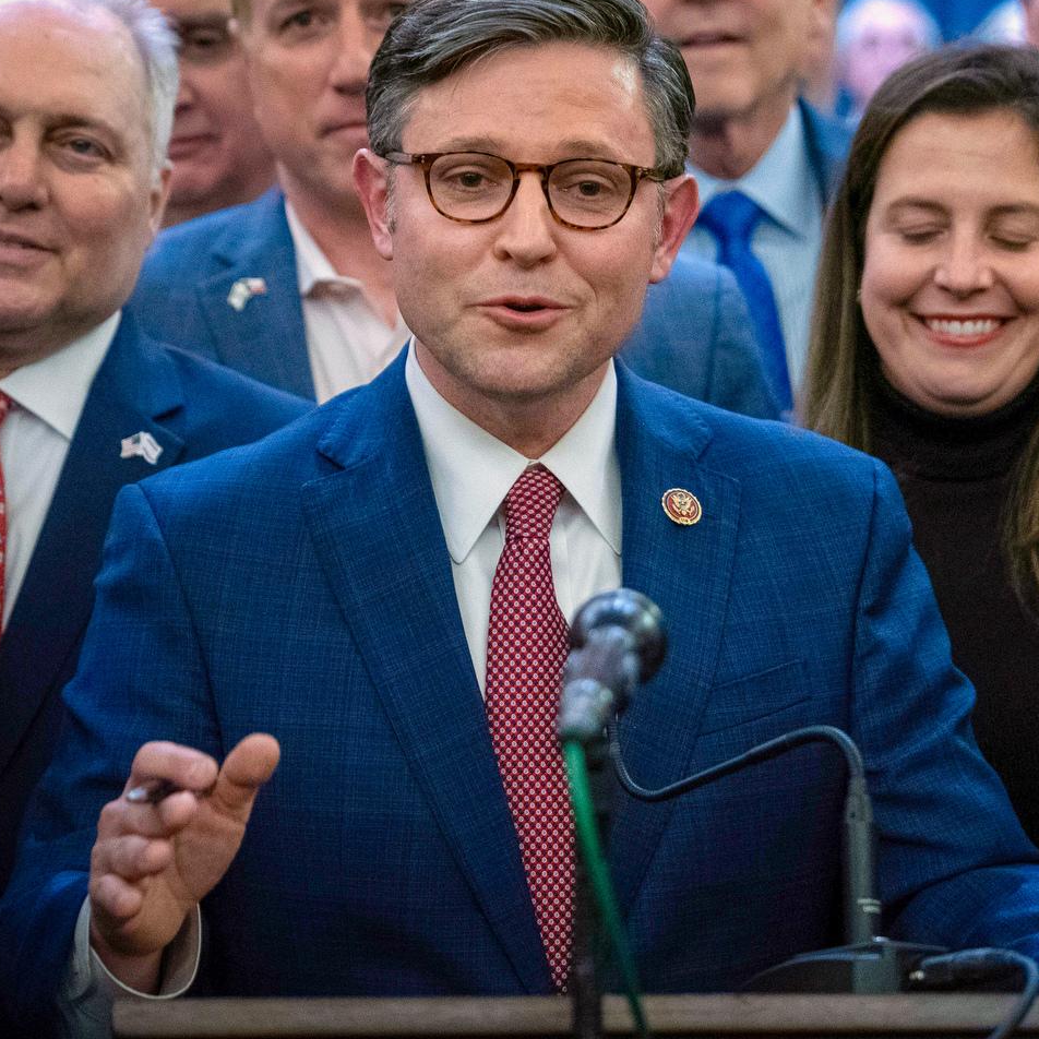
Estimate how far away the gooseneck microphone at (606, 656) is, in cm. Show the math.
Edges: (615, 590), (594, 741)
Real size across the line of sight ≈ 11.9 cm
Apparent size = √((615 - 594)² + (741 - 590)²) = 152 px
Focal length ≈ 4560 px
Depth = focal length · real size / apparent size = 4560 · 11.9 / 152 = 357.0 cm
